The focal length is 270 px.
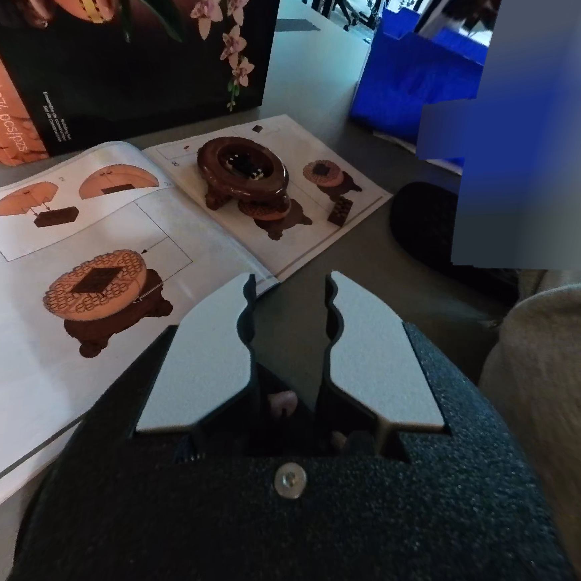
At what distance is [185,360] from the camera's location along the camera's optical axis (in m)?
0.080

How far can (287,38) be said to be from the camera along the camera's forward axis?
501 mm

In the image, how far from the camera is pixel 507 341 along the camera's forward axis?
137 millimetres

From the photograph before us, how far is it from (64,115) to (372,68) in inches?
12.92

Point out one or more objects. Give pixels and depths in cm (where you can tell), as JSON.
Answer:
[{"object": "open instruction booklet", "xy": [126, 250], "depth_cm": 18.4}, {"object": "grey table", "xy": [354, 274]}]

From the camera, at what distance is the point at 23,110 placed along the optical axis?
182 millimetres

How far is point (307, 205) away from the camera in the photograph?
0.267 metres

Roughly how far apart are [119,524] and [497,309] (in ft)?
1.053

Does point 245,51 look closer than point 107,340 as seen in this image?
No

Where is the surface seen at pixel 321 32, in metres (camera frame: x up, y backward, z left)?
(0.549, -0.580, -0.067)

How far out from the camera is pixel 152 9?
0.195 m

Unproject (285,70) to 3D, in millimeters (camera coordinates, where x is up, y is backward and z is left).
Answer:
(340, -422, 8)

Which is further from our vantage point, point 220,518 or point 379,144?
point 379,144

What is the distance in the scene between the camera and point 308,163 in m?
0.307

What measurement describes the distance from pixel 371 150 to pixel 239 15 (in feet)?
0.671

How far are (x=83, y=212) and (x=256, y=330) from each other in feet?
0.484

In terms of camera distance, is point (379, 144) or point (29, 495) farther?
point (379, 144)

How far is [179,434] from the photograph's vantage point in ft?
0.202
